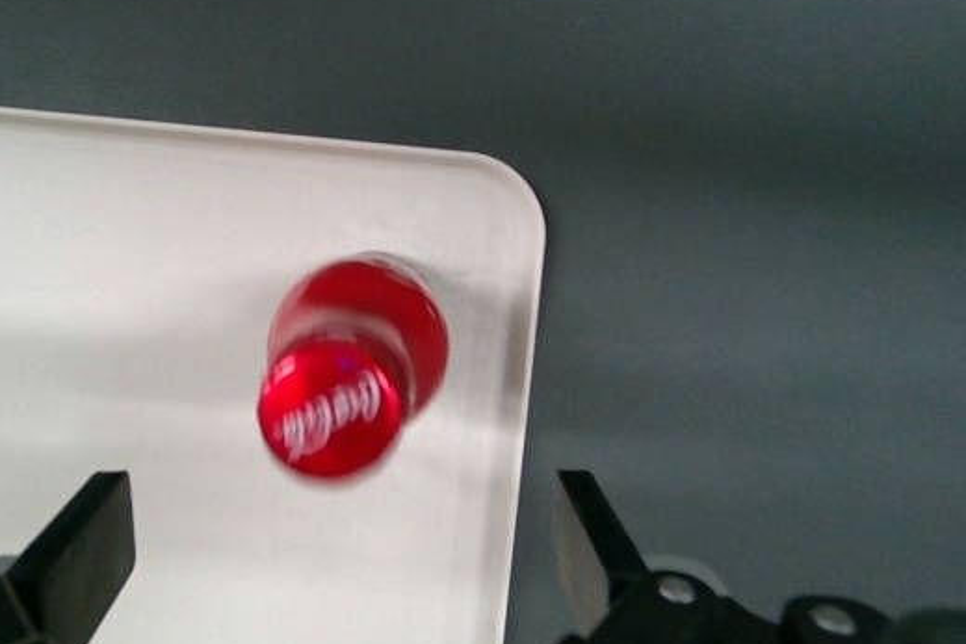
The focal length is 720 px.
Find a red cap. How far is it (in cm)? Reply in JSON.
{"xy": [331, 407], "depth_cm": 13.4}
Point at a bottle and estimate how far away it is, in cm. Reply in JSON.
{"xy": [357, 336], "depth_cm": 14.1}
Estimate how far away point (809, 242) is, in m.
0.309
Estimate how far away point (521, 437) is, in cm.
30.8
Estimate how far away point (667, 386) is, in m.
0.309
